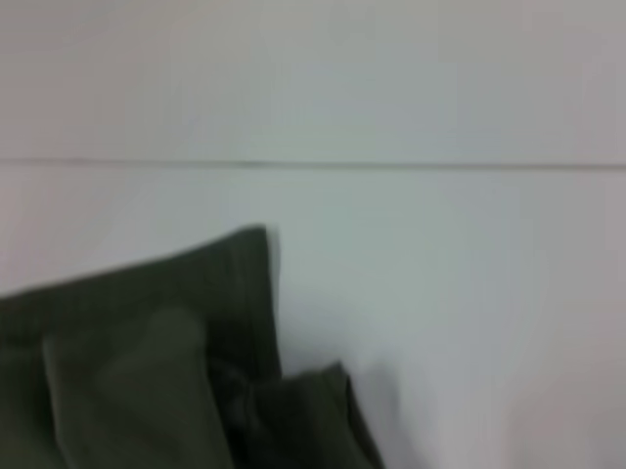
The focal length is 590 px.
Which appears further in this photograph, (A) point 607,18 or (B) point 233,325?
(A) point 607,18

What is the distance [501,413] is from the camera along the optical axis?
0.254 m

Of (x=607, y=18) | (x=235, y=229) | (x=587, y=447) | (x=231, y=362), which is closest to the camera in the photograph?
(x=587, y=447)

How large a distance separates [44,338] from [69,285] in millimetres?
30

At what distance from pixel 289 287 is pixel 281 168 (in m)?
0.078

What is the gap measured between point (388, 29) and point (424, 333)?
21.2 centimetres

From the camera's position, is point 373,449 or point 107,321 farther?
point 107,321

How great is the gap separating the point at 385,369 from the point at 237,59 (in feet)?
0.773

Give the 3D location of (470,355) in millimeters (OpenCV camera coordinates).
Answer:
(69, 54, 269)

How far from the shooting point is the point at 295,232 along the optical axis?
0.318m

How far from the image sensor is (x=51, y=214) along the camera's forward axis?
352mm

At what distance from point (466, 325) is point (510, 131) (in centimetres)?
12.0

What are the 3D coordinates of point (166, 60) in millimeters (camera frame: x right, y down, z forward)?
(-104, -121, 408)

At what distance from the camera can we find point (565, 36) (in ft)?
1.184

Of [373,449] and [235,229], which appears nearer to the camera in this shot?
[373,449]

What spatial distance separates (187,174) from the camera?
0.352m

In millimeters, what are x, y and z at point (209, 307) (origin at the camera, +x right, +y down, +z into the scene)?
(-55, 36, 301)

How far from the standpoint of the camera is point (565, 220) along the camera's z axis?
29.7cm

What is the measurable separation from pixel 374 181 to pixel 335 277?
0.063m

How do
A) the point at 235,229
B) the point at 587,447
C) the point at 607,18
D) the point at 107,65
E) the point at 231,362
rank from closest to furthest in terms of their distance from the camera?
the point at 587,447 → the point at 231,362 → the point at 235,229 → the point at 607,18 → the point at 107,65

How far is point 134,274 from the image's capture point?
31.8 centimetres

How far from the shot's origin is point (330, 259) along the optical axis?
30.6cm

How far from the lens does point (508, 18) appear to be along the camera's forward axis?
37.7 centimetres
